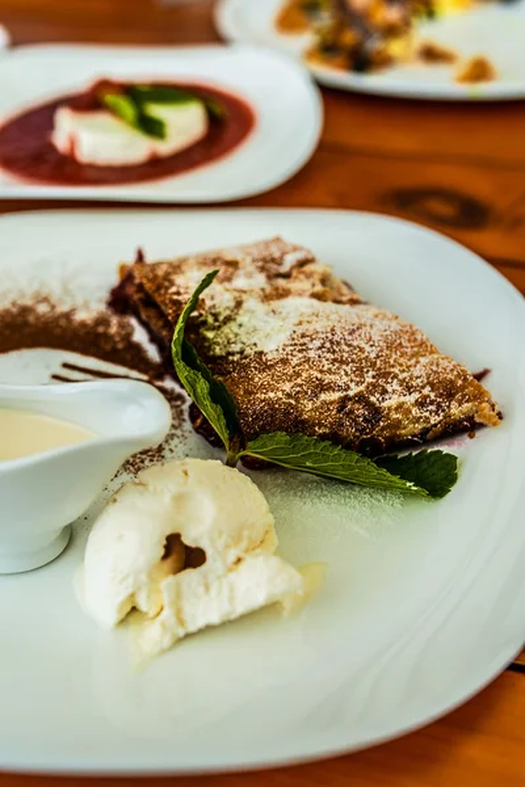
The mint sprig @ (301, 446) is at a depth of 404 millimeters.
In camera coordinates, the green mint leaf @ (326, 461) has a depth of 403 millimeters.
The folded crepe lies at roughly 442 millimeters from the camera.
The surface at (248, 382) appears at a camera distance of 433 millimeters.
